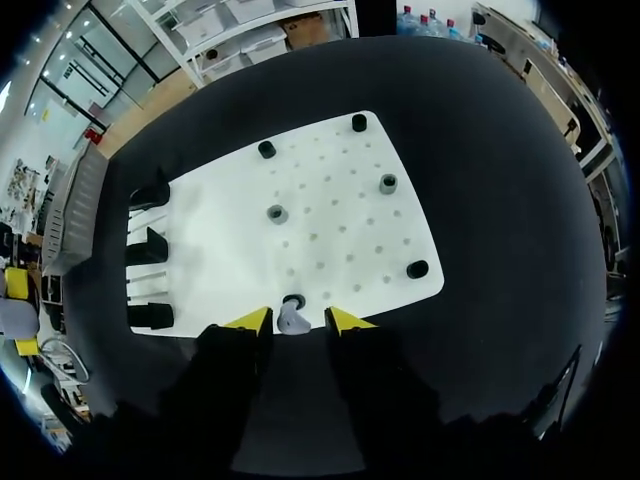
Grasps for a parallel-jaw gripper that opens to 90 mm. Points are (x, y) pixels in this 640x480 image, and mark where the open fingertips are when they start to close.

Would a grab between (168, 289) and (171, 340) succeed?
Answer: Yes

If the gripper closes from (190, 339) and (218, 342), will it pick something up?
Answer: No

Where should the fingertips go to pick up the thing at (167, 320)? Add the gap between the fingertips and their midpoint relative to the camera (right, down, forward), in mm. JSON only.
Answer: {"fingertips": [[165, 341], [175, 286]], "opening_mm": 54, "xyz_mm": [-117, 70, 142]}

